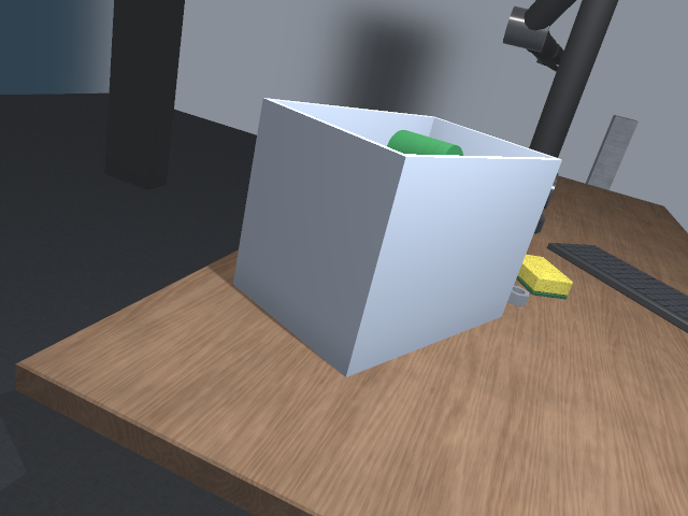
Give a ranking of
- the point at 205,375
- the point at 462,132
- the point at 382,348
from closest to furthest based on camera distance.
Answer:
the point at 205,375
the point at 382,348
the point at 462,132

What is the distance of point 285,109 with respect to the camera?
0.534 metres

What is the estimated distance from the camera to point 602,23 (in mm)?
1001

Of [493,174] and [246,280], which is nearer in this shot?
[493,174]

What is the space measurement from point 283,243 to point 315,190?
7.6 centimetres

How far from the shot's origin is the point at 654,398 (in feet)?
2.024

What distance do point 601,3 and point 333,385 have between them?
0.903 m

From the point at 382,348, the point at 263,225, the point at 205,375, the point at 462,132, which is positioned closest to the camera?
the point at 205,375

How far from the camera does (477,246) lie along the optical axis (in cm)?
59.1

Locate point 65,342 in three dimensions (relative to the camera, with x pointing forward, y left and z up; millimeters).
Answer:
(472, 246, -74)

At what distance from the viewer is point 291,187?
1.777 feet

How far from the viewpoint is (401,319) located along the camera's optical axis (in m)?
0.544

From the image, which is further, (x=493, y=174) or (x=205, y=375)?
(x=493, y=174)

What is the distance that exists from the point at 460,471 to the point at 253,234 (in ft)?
1.063

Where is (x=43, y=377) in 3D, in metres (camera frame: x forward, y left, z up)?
(0.429, 0.240, -0.096)

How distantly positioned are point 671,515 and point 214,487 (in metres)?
0.372

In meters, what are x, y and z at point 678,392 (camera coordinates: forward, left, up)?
(0.642, -0.401, -0.162)

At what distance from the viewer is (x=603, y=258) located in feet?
3.410

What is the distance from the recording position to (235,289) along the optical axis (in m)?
0.630

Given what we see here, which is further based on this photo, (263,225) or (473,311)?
(473,311)

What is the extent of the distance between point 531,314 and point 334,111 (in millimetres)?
396

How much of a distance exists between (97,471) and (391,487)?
1.327 metres

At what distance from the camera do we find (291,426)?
1.441 ft
